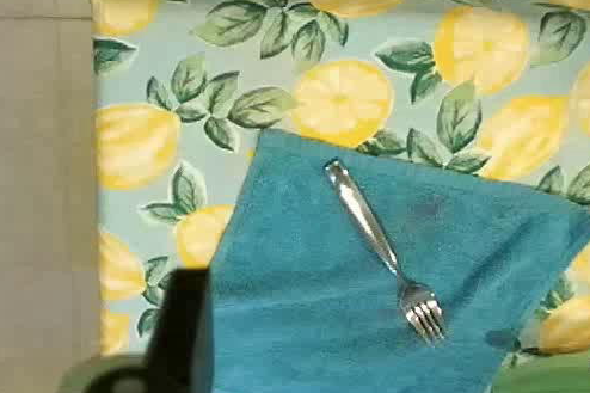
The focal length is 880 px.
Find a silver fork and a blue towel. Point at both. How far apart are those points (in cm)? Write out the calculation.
Silver fork: at (417, 300), depth: about 76.0 cm
Blue towel: at (321, 356), depth: about 79.1 cm
Gap in the image plane: about 9.8 cm
Depth gap = 79.1 - 76.0 = 3.1 cm
Straight-line distance = sqrt(gap in the image plane^2 + depth gap^2) = sqrt(9.8^2 + 3.1^2) = 10.3 cm
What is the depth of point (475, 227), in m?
0.739
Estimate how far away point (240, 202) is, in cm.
70.3
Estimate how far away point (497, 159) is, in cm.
71.4
